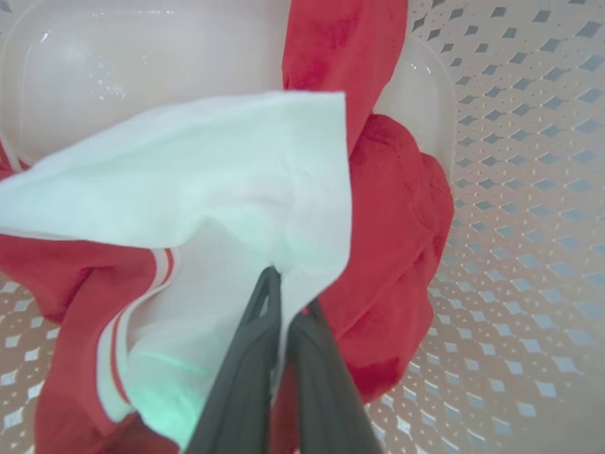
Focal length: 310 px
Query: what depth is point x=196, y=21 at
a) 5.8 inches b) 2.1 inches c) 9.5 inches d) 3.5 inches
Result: a)
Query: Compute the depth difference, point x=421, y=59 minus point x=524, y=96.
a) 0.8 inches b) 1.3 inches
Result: b)
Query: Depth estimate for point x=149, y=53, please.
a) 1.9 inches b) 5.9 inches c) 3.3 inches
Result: b)
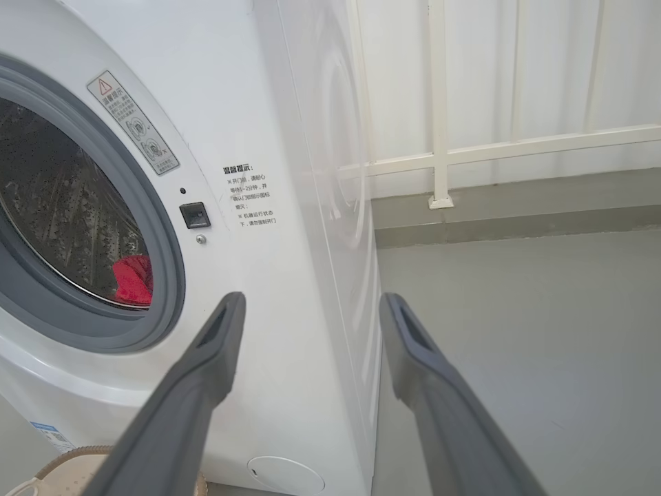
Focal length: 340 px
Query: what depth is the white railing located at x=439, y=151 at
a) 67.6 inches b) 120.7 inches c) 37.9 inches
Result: c)
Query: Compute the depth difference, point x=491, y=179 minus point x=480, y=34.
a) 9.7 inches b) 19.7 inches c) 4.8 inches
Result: a)
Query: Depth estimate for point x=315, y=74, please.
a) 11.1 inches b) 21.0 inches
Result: a)
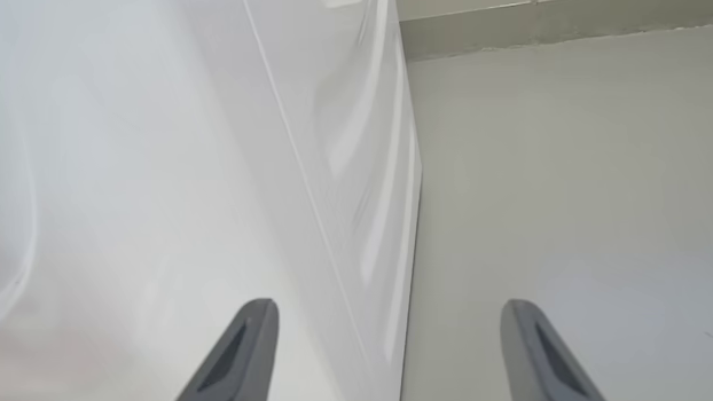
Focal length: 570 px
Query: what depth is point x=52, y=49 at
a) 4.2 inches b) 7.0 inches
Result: b)
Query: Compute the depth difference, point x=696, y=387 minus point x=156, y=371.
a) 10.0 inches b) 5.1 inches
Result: b)
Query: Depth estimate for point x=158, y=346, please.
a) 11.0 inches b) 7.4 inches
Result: a)
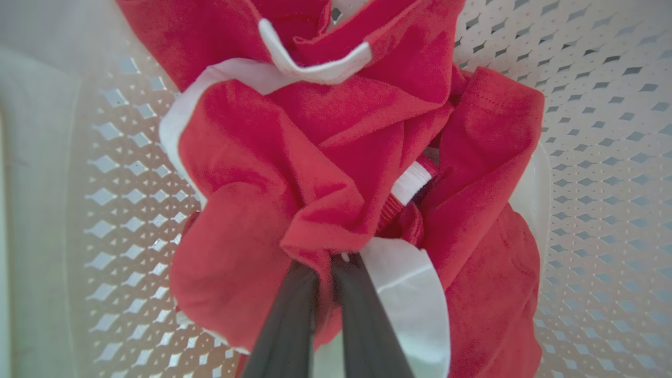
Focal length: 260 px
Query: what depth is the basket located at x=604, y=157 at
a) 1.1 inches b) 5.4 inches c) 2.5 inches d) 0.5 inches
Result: b)
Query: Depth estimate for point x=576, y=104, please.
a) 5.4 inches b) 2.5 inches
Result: a)
